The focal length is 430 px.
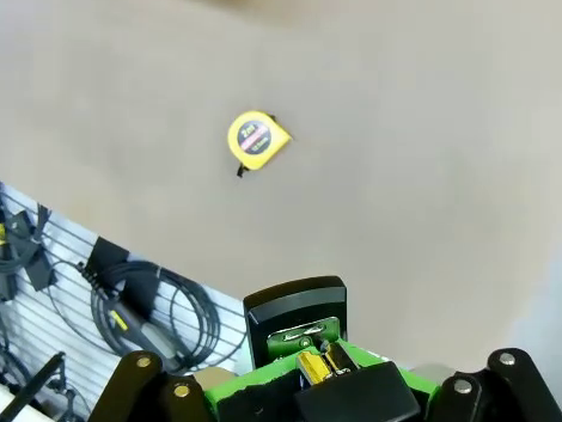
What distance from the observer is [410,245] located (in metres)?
0.503

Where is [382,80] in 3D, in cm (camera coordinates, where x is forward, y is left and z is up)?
(46.4, -11.2, 14.7)

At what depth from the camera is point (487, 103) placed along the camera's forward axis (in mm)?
453

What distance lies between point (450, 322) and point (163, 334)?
463mm

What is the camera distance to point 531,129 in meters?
0.453

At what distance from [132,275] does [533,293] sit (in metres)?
0.619

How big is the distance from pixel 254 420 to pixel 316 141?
0.405 meters

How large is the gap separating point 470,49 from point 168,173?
1.279 feet

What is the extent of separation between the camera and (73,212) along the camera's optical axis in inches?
21.72

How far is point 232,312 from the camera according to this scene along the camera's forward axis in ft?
2.338

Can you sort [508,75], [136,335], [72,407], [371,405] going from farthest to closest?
[72,407]
[136,335]
[508,75]
[371,405]

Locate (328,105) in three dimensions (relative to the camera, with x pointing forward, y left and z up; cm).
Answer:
(47.8, -5.2, 11.9)

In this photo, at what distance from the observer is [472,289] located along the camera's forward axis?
1.660 ft

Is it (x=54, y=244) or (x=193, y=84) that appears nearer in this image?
(x=193, y=84)

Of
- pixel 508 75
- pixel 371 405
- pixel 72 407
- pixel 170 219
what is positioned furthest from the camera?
pixel 72 407

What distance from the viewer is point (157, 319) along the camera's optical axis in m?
0.727

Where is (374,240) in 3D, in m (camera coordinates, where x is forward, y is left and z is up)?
(0.507, -0.111, -0.036)

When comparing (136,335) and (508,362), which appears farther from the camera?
(136,335)

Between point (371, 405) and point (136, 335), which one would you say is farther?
point (136, 335)

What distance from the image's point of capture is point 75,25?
0.493m

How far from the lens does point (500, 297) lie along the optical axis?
50.3 cm

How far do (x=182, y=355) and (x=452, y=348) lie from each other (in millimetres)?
436

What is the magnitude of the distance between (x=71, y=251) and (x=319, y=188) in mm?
495
